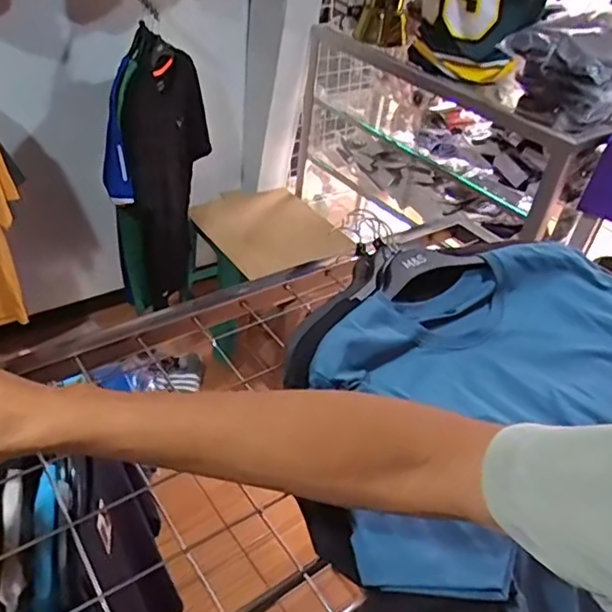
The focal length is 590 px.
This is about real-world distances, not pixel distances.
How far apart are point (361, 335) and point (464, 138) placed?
1.223 metres

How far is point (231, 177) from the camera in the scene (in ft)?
6.954

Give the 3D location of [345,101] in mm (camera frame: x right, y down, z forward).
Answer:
(149, -780, 2228)

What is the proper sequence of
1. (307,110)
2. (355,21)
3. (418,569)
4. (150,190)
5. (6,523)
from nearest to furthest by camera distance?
(418,569), (6,523), (150,190), (355,21), (307,110)

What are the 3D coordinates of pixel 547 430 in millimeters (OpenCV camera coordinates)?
(129, 66, 312)

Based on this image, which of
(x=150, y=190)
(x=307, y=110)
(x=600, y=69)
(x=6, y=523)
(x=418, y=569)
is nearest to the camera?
(x=418, y=569)

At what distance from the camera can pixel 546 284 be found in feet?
2.291

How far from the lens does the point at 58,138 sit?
1.695 meters

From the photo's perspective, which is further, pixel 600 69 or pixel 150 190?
pixel 150 190

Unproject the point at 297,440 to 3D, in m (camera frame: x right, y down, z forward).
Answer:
(-0.005, 0.082, 0.358)

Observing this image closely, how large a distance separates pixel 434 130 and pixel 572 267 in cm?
109.6

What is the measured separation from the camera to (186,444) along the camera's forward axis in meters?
0.356

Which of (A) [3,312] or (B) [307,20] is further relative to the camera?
(B) [307,20]

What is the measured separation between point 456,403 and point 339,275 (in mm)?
228

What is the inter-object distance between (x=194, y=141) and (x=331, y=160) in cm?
53.5

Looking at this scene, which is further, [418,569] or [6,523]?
[6,523]

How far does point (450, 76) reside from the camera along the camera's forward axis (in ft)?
5.071

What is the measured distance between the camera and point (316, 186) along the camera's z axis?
2403 mm

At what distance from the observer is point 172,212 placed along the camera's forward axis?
1701 mm

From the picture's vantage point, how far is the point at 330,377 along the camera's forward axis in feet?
1.757

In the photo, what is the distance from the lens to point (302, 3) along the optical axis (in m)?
1.778

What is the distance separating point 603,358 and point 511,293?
12.3 centimetres

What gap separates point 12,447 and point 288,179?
192.1cm
